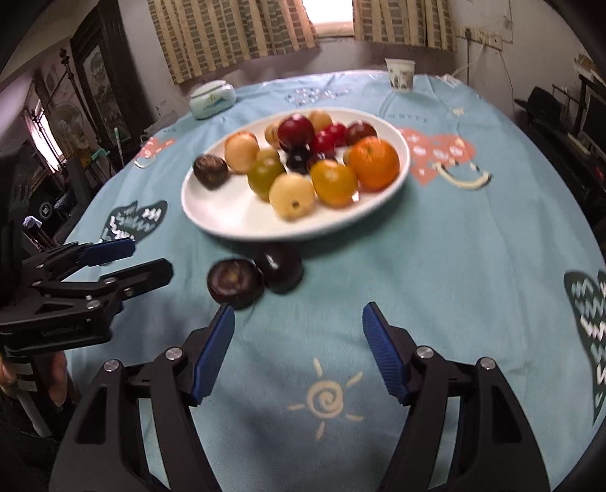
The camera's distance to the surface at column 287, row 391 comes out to 12.4 cm.
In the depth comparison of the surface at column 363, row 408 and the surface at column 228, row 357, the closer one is the surface at column 363, row 408.
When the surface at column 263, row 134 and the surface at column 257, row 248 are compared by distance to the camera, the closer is the surface at column 257, row 248.
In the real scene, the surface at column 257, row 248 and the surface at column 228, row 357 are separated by 9.5 cm, point to point.
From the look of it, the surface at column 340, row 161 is 25.6 cm from the camera.
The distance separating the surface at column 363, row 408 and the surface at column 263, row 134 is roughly 34.8 cm.
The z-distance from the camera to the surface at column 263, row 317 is 16.0 cm.
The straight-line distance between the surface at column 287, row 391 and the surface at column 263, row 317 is 5.7 cm.
